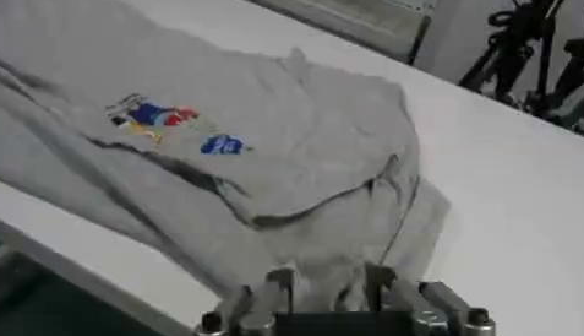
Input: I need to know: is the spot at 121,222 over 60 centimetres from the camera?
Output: no
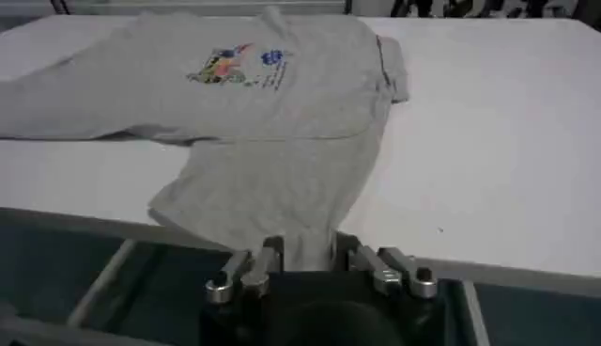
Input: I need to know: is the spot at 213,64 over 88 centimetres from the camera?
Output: no
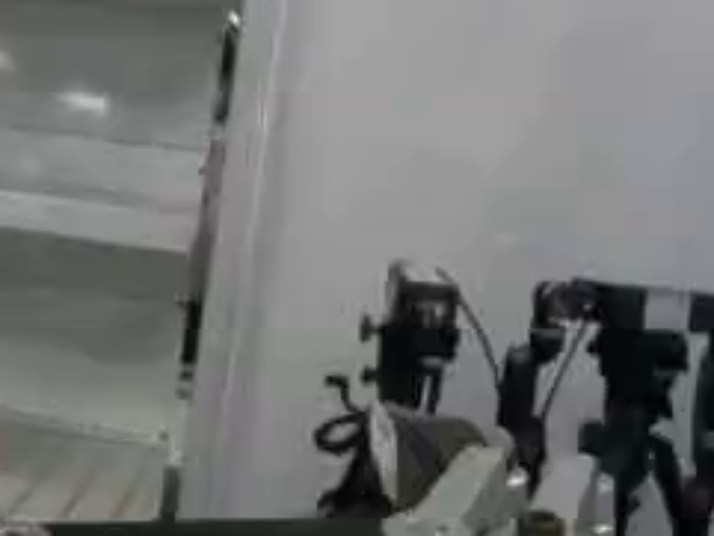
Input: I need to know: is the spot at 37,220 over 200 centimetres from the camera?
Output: no
